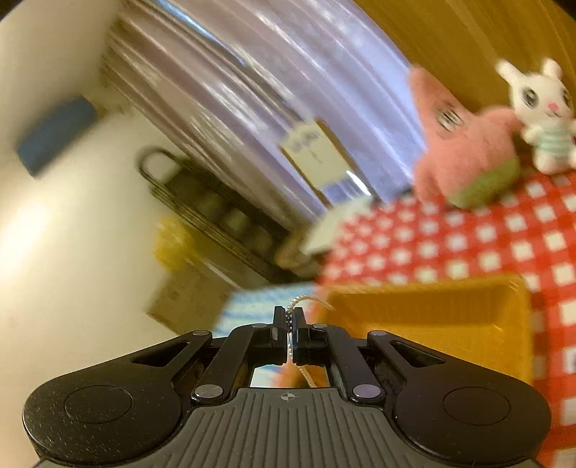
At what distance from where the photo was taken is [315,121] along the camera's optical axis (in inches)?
52.49

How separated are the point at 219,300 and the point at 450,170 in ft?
4.985

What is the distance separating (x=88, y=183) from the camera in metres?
1.653

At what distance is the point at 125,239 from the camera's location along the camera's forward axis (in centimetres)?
176.3

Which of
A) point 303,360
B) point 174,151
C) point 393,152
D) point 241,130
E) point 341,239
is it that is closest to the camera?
point 303,360

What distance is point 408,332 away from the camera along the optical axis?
0.329 meters

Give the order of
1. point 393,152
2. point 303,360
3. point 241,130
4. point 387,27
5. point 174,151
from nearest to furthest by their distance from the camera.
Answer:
1. point 303,360
2. point 387,27
3. point 393,152
4. point 241,130
5. point 174,151

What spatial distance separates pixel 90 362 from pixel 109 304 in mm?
481

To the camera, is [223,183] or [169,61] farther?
[223,183]

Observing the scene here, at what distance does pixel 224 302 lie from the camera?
165.9 cm

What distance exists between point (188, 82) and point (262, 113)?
60.9 cm

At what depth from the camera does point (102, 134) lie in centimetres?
174.8

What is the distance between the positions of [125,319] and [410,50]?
2090 mm

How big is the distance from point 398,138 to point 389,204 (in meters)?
0.892

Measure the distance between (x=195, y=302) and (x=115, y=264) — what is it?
75.7 centimetres

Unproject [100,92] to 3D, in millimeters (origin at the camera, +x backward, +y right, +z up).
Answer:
(-1740, -1735, 1450)

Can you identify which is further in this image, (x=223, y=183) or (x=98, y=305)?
(x=223, y=183)

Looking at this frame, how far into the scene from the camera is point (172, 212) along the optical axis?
2.017 metres

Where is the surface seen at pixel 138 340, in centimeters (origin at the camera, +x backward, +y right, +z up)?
(-167.2, -108.1, -67.2)

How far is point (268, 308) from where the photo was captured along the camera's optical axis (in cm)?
129.2

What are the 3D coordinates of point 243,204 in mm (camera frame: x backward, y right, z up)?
(-2254, -366, 369)

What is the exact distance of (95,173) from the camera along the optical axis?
1694mm

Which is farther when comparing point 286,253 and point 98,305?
point 286,253
